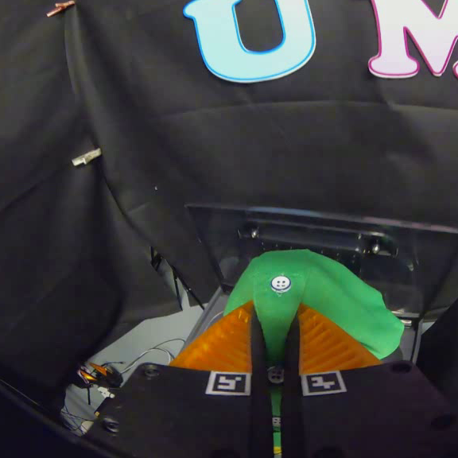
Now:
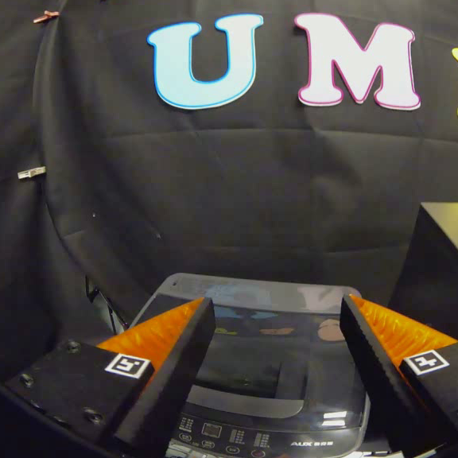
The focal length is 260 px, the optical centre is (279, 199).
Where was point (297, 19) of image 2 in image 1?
out of view
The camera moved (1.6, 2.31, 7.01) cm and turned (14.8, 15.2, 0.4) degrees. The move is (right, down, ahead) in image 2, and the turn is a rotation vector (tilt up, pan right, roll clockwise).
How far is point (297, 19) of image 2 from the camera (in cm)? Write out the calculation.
Same point in image 1: out of view, so can't triangulate
Depth by eye ≈ 50.6 cm
